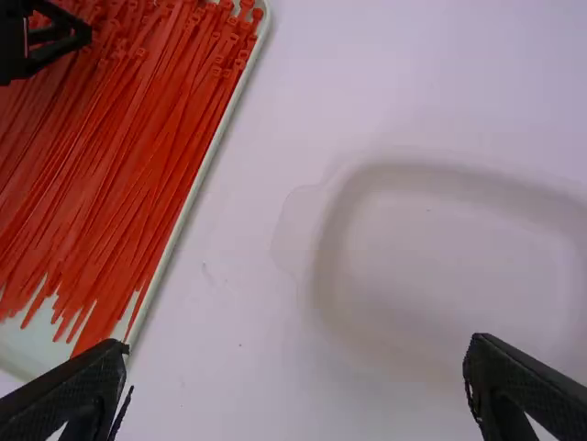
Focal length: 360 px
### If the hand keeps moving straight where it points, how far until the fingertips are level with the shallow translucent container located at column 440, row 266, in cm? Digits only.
14.3

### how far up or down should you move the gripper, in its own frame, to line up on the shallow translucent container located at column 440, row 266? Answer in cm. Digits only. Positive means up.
-6.3

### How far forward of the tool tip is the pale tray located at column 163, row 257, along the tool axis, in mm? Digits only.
171

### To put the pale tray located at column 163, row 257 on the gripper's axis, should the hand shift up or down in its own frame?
down

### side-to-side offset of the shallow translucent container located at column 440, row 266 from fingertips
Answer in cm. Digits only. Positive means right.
10.1

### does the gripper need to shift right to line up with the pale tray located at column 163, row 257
No

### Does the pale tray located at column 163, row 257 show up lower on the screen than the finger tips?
No

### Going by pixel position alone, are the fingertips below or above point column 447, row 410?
Above

